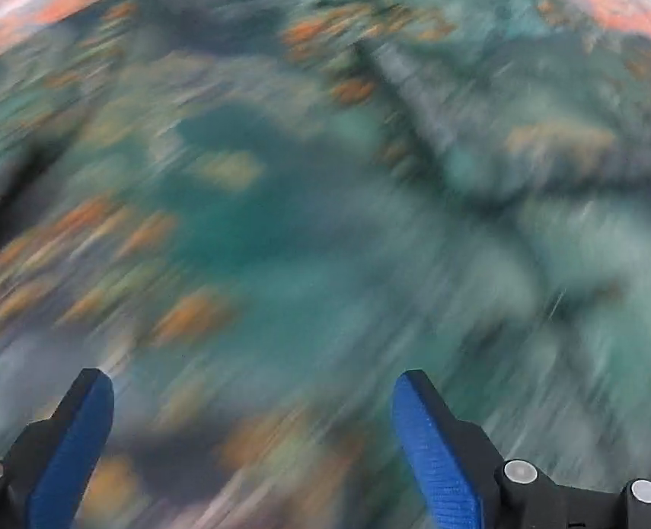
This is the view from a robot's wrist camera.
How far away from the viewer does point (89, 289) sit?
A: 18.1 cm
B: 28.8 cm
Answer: A
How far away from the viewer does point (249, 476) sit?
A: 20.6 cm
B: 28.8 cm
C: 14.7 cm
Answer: C
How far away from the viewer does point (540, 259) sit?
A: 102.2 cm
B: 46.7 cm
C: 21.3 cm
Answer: C
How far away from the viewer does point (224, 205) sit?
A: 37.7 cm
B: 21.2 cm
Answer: B
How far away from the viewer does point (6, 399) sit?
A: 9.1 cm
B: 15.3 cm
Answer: B
